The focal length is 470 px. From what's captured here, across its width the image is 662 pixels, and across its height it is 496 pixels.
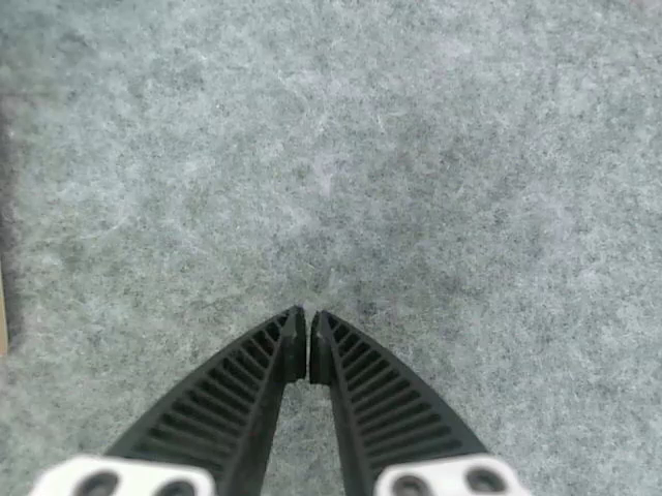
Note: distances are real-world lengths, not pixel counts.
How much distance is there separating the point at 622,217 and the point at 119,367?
0.650 ft

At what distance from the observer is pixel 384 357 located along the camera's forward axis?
0.362 feet

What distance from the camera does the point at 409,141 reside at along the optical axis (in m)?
0.186

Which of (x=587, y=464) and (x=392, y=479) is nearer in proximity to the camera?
(x=392, y=479)

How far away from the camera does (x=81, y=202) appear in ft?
0.526

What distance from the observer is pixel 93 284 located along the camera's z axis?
0.154m

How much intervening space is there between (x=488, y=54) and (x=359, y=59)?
58 millimetres

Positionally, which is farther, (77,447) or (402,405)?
(77,447)

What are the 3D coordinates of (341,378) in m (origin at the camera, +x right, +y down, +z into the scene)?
(0.003, 0.031, 0.105)

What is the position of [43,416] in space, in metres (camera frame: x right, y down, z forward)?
(-0.086, 0.053, 0.143)

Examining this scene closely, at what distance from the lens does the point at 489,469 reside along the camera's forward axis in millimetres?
77

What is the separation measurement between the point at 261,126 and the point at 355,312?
0.255 ft

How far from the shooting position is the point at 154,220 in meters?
0.162

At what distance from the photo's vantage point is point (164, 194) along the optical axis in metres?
0.165

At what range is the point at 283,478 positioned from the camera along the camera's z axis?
5.83 inches

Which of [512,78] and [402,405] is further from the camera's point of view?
[512,78]

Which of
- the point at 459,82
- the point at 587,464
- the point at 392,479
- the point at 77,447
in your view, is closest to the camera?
the point at 392,479

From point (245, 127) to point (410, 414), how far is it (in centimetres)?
12.2

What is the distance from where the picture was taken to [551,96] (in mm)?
202

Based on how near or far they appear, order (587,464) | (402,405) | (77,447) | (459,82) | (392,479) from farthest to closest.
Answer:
1. (459,82)
2. (587,464)
3. (77,447)
4. (402,405)
5. (392,479)

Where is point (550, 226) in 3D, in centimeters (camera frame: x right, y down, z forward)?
(8.9, -0.6, 18.8)

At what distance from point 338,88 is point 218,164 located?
5.7 centimetres

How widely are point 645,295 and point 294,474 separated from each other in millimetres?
151
